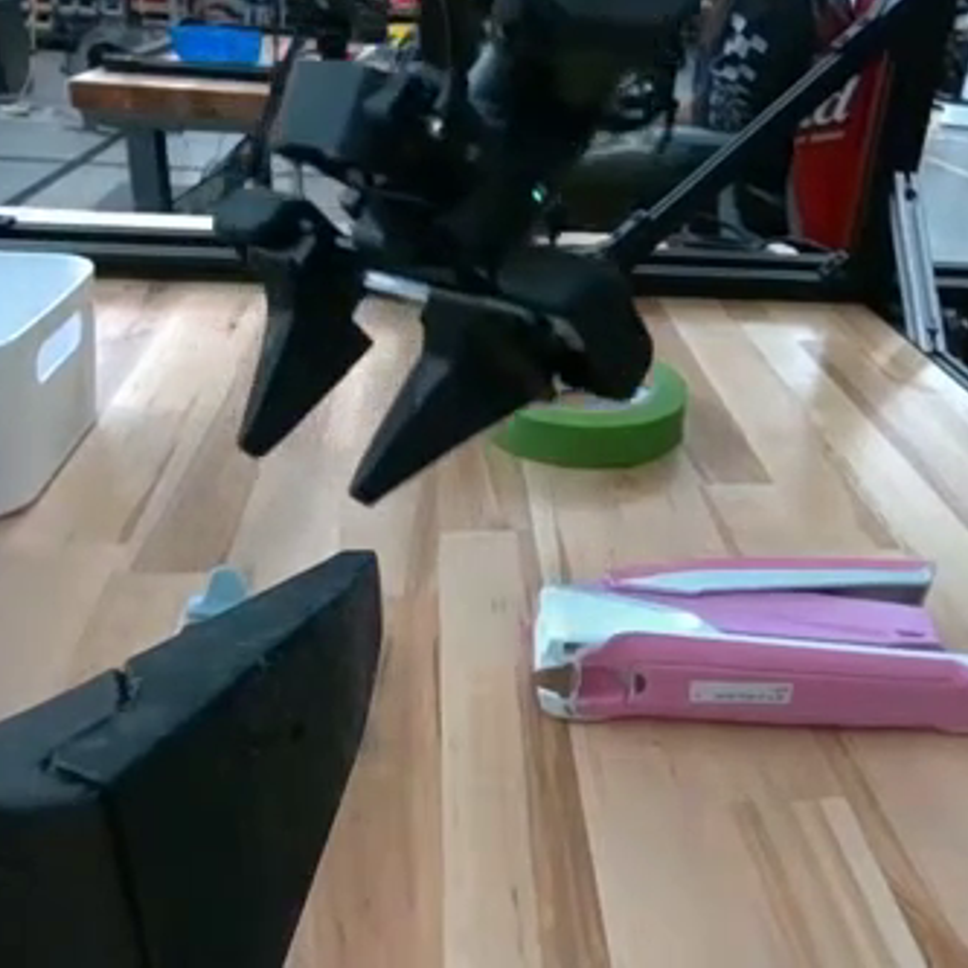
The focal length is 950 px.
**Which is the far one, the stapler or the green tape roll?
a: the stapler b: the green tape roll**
b

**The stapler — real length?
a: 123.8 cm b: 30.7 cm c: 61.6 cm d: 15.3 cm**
d

